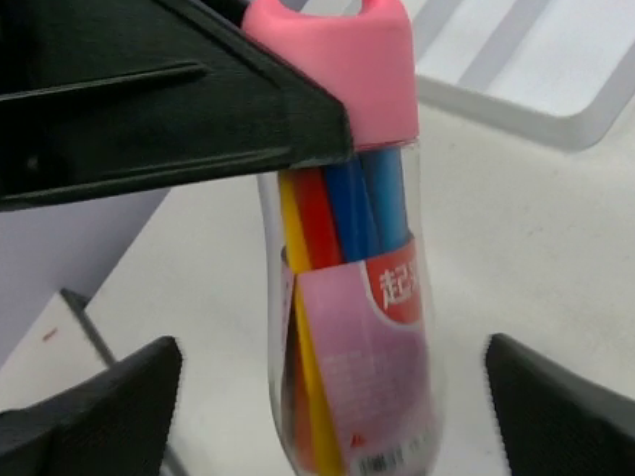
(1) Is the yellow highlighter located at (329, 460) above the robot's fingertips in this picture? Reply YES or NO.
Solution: NO.
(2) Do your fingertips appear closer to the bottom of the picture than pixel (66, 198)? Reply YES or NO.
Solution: YES.
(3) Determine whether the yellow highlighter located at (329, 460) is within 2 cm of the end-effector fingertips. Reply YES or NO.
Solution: NO
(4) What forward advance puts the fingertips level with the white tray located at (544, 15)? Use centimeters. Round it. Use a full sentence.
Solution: For the fingertips to be even with the white tray located at (544, 15), the arm must advance 34 cm.
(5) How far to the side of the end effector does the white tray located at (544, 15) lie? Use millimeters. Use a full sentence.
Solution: Seen from the wrist camera, the white tray located at (544, 15) is offset from the fingertips by 156 mm right.
